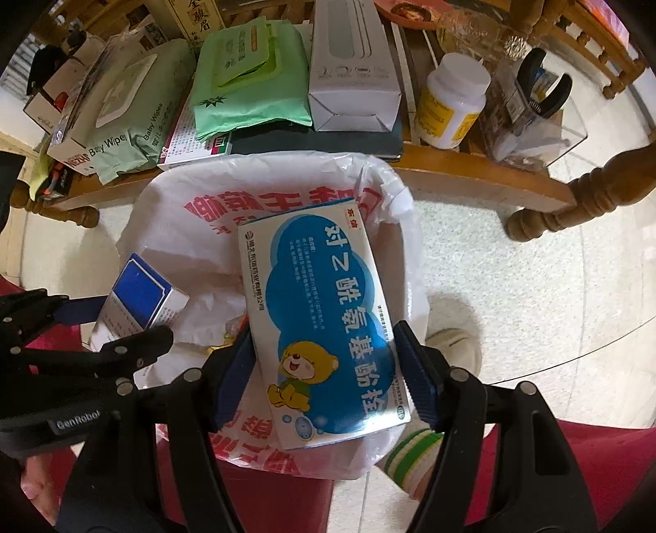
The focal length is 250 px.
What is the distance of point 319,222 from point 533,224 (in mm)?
357

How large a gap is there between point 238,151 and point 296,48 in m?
0.112

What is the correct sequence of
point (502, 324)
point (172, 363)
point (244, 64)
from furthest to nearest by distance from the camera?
1. point (502, 324)
2. point (172, 363)
3. point (244, 64)

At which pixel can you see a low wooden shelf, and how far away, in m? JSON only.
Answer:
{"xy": [472, 172], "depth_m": 0.199}

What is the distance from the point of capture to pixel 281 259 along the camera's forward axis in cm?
11.0

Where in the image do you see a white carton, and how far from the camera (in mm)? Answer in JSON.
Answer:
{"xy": [353, 70], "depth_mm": 143}

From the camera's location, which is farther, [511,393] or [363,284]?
[363,284]

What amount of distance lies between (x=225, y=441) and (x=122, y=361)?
121 mm

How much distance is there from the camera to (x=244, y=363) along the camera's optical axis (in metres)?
0.094

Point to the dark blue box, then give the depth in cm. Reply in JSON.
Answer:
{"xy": [140, 304], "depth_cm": 12.6}

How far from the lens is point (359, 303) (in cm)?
10.7

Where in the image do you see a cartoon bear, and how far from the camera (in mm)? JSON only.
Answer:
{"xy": [303, 363], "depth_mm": 100}

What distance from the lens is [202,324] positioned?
0.858 feet

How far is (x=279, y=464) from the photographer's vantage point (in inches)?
5.39

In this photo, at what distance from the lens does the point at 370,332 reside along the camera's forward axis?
0.342 feet

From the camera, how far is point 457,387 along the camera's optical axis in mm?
67

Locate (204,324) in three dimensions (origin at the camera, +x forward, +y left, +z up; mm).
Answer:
(266, 145, -72)

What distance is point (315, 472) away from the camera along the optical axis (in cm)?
13.1

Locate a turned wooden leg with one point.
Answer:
[582,197]

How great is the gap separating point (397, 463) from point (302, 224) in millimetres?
253

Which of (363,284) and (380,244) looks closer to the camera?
(363,284)

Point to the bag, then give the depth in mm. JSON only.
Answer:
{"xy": [197, 205], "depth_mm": 204}

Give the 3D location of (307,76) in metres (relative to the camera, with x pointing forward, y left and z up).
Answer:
(0.162, 0.017, 0.150)
